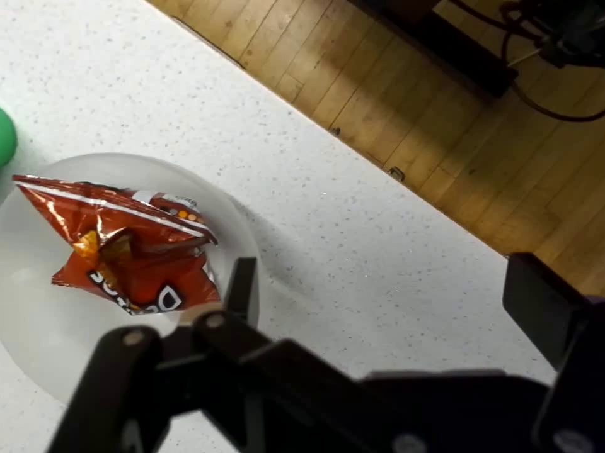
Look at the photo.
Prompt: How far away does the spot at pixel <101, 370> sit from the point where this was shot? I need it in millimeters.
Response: 96 mm

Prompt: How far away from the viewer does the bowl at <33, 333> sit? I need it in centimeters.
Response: 35.3 cm

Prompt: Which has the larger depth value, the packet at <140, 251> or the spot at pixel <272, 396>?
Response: the packet at <140, 251>

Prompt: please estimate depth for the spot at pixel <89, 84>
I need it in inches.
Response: 14.4 in

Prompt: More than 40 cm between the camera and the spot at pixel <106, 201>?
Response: no

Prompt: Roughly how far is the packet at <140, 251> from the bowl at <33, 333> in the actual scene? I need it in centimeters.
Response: 12.2 cm

